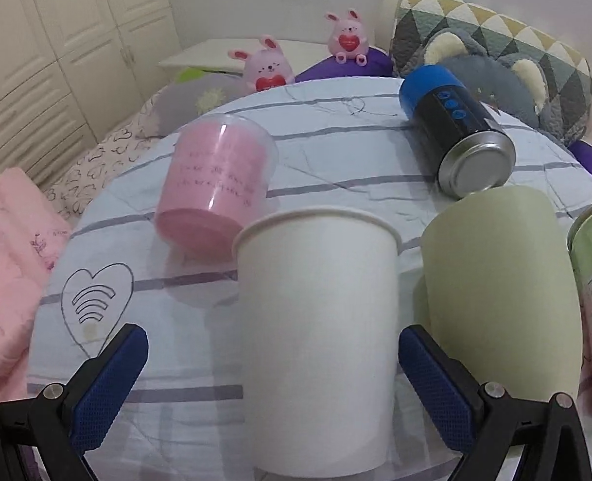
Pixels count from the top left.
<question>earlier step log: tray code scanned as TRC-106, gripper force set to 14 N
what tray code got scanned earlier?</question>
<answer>it was TRC-106</answer>
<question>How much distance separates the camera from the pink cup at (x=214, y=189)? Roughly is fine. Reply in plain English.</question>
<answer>I'd estimate 14cm.</answer>
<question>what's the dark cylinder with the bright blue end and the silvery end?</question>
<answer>it looks like a drink can lying on its side.</answer>
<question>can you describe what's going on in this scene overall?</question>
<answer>a gripper with two dark blue pads is positioned around an upside-down white cup on a pale striped surface. a few other cups and a dark can lying on its side are around it. behind them there are plush toys, cushions and white cabinet doors.</answer>
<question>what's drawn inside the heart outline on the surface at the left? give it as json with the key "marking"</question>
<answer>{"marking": "curved dark lines"}</answer>
